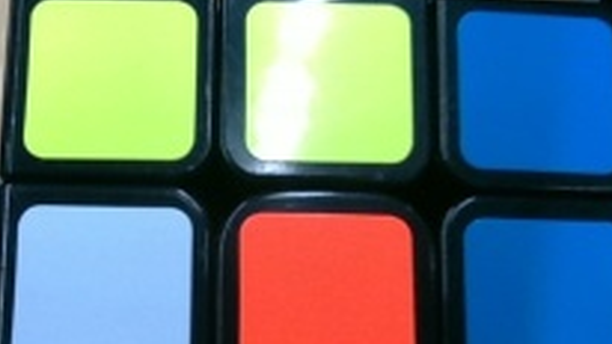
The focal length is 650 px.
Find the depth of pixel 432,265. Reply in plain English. The camera is separated from pixel 432,265 by 0.071 metres.
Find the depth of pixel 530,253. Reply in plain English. The camera is separated from pixel 530,253 by 0.071 metres.
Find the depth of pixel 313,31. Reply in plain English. The camera is separated from pixel 313,31 by 0.075 metres.
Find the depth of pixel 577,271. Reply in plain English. The camera is separated from pixel 577,271 by 0.072 metres.
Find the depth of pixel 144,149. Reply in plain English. The camera is separated from pixel 144,149 by 0.069 metres.
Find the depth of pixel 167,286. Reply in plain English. The camera is separated from pixel 167,286 by 0.066 metres.
